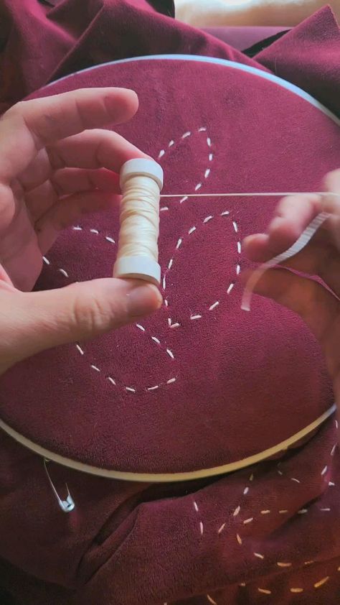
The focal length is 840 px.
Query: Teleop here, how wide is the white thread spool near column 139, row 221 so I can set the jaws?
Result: Roughly 15 mm
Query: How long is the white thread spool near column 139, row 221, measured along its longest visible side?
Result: Roughly 50 mm
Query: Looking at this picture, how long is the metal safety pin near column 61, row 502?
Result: Roughly 28 mm
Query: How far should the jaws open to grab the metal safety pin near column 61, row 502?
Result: Roughly 7 mm
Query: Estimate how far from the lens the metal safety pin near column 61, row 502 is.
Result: Roughly 404 mm
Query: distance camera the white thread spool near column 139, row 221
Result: Roughly 347 mm
